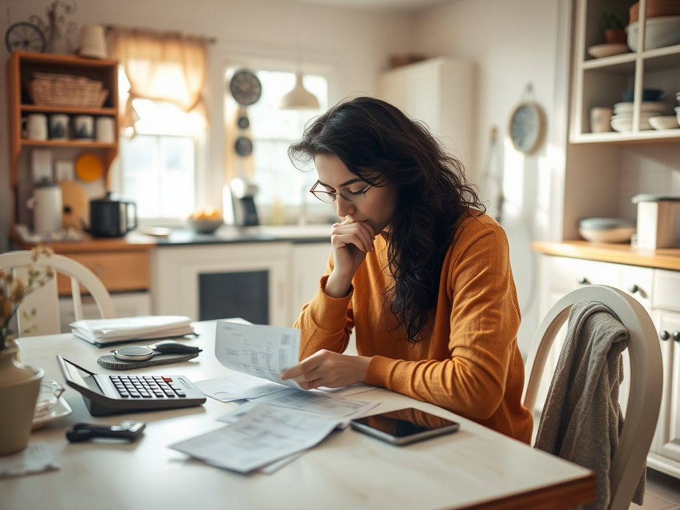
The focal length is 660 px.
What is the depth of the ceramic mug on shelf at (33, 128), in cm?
346.5
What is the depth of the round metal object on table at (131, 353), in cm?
146.2
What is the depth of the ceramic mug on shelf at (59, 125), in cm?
353.9
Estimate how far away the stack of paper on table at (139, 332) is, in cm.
170.1
